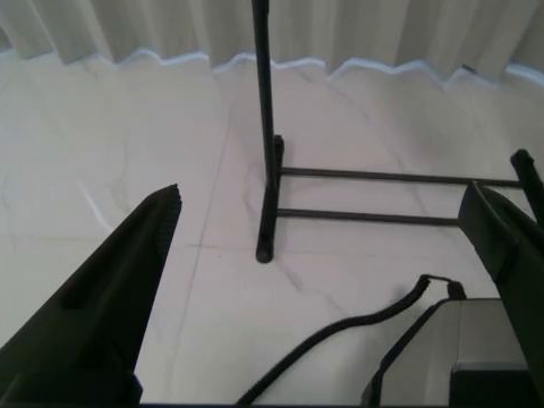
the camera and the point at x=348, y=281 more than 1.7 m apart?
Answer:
No.
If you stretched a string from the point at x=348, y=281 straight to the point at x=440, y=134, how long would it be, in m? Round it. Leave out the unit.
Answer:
0.6
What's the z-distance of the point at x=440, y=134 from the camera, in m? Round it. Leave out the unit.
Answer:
1.1
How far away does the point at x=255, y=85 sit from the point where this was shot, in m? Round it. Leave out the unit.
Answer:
1.3
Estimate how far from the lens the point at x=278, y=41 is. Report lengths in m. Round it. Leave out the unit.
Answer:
1.3
